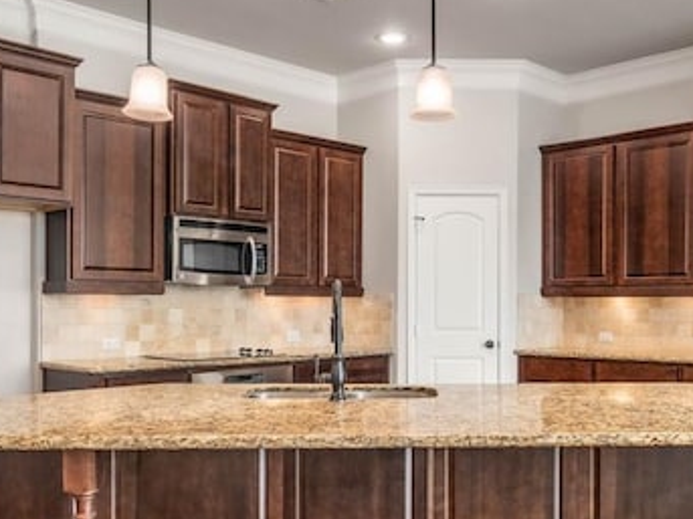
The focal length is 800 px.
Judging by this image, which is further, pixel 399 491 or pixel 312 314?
pixel 312 314

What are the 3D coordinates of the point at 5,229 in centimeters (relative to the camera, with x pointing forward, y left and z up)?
(457, 189, 16)

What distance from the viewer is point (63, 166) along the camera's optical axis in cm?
427

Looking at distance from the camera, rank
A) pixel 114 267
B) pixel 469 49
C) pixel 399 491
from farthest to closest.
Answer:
pixel 469 49, pixel 114 267, pixel 399 491

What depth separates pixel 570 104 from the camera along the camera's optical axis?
620 cm

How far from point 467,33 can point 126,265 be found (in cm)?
257

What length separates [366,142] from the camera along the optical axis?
603 centimetres

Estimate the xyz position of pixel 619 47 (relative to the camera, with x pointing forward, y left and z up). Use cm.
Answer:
(543, -186, 144)

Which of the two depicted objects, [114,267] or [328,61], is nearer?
[114,267]

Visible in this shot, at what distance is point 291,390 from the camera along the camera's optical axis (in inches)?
120

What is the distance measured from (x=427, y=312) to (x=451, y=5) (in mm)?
2117

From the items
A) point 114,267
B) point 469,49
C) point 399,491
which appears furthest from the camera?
point 469,49

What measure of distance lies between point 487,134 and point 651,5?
1.48 m

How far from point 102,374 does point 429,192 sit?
2649 millimetres

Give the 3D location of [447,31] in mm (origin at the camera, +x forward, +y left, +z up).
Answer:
(5137, -647, 1445)

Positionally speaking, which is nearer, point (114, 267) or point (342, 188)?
point (114, 267)

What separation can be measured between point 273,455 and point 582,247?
12.4ft

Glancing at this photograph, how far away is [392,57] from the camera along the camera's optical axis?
573 centimetres

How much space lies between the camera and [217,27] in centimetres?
517

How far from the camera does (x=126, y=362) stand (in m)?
4.62

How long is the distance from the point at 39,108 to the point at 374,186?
2.49m

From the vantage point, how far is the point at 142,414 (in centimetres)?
237

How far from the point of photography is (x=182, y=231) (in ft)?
15.9
